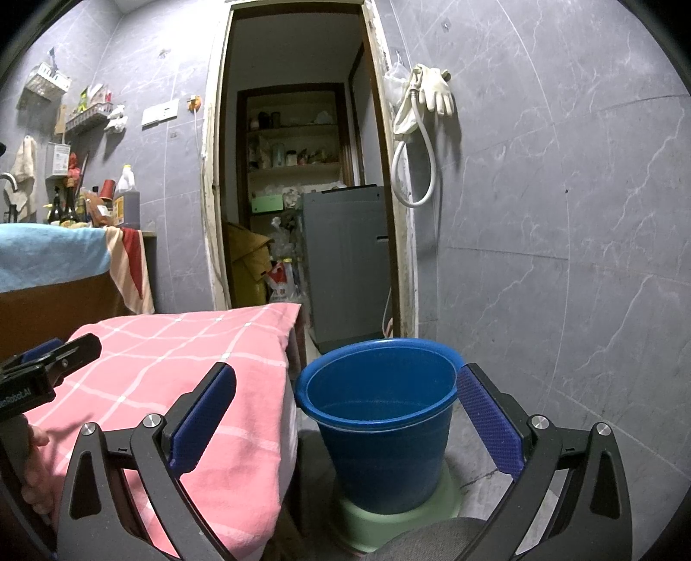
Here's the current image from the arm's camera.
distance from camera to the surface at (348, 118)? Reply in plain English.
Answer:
The depth of the surface at (348, 118) is 193.3 cm.
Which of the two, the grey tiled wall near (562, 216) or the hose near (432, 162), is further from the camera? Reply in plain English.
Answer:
In terms of distance to the camera, between the grey tiled wall near (562, 216) and the hose near (432, 162) the larger belongs to the hose.
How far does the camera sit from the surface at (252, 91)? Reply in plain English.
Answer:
From the lens, the surface at (252, 91) is about 179.5 cm away.
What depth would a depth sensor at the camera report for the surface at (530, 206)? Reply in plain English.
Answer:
In this image, the depth of the surface at (530, 206) is roughly 48.6 cm.
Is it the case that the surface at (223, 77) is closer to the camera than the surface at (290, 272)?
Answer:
Yes
